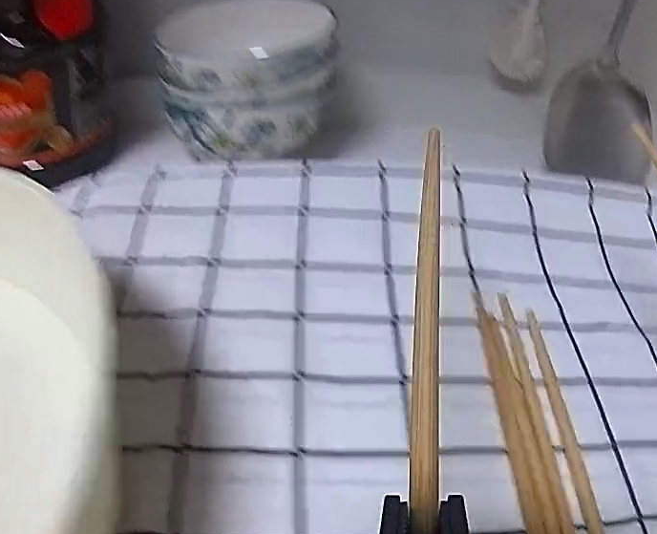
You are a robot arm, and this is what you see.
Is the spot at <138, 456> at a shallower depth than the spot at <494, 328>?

Yes.

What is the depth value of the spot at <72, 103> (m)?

0.342 metres.

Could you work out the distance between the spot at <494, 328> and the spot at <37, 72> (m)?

0.306 metres.

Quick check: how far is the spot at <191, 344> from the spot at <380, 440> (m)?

0.098 metres.

